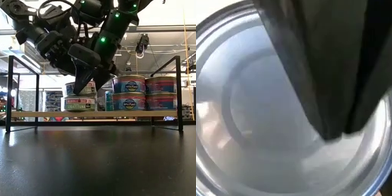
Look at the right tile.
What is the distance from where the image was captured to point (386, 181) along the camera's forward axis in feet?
0.307

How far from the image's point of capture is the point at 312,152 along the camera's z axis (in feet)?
0.306

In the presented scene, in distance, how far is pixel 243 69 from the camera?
0.322 feet

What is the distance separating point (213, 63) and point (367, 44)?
2.55 inches

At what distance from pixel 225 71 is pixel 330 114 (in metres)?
0.052

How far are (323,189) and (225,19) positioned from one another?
0.240ft

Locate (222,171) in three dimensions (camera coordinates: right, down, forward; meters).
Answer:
(-0.027, 0.027, 0.089)

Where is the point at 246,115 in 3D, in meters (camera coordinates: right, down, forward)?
(-0.018, 0.007, 0.095)

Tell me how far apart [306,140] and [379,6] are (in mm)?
58

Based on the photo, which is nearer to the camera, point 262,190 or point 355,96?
point 355,96

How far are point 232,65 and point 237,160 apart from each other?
0.037 m

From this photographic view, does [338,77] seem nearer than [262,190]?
Yes

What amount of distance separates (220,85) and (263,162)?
0.034m

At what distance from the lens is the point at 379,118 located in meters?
0.091

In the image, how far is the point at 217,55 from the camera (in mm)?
96

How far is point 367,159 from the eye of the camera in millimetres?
92

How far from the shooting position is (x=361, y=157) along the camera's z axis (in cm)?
9.2

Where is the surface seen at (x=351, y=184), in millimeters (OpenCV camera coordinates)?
(20, 30, 91)

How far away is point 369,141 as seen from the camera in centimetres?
9.1

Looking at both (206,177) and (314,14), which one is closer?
(314,14)

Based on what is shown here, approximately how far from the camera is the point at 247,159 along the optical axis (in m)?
0.092
